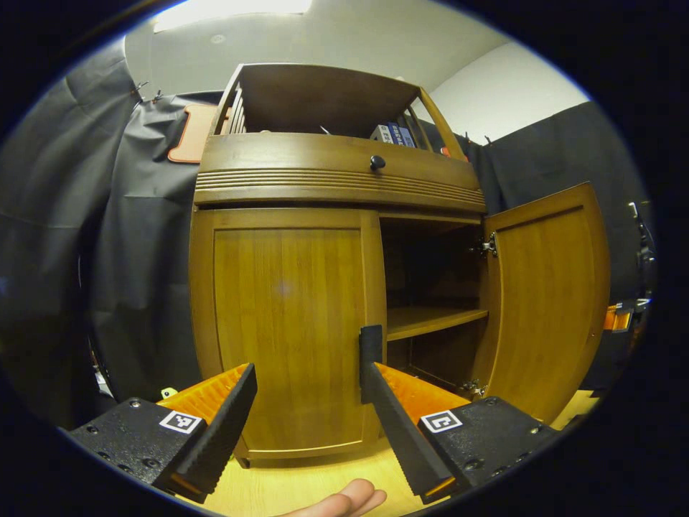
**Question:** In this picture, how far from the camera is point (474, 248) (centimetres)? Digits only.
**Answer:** 45

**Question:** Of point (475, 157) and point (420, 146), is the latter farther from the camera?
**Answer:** no

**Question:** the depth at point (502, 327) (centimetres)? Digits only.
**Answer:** 36

